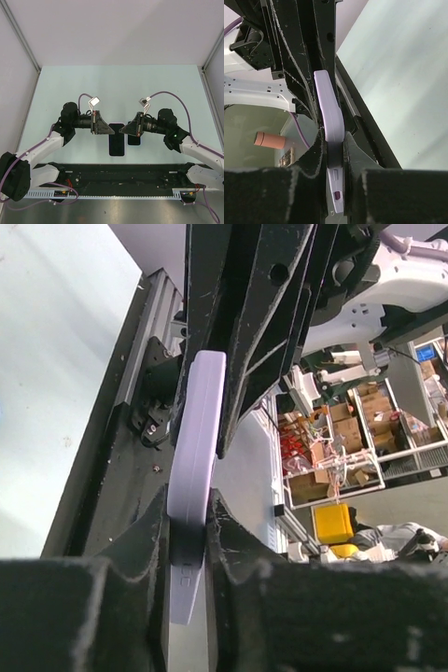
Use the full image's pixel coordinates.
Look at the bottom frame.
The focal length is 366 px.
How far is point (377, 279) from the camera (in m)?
0.32
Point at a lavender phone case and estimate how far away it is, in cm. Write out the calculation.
Pixel: (203, 420)
Edges: (169, 484), (209, 488)
Size in pixels = sqrt((209 - 169)^2 + (488 - 484)^2) = 40 px
True size: about 1.3 cm
Distance from the camera = focal length * true size / size in pixels = 366 * 1.3 / 40 = 11.9 cm
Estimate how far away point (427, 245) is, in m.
0.37
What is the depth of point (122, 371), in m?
0.52
